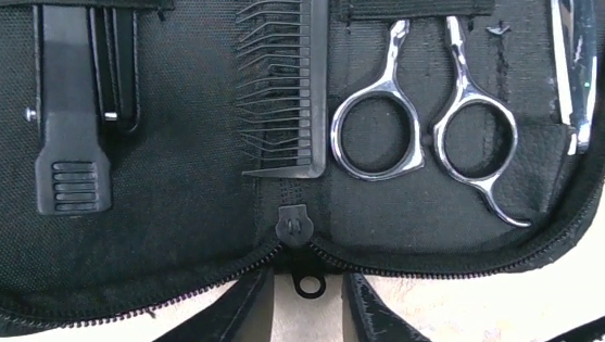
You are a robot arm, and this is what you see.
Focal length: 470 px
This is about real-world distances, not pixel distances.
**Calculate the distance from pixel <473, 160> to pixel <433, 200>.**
The distance is about 17 mm.

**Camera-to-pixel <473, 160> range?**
It's 136 mm away.

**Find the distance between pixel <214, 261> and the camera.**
Depth: 135 mm.

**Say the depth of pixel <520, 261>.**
Looks like 142 mm.

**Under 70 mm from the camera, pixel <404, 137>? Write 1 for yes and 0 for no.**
0

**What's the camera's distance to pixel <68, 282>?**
About 129 mm.

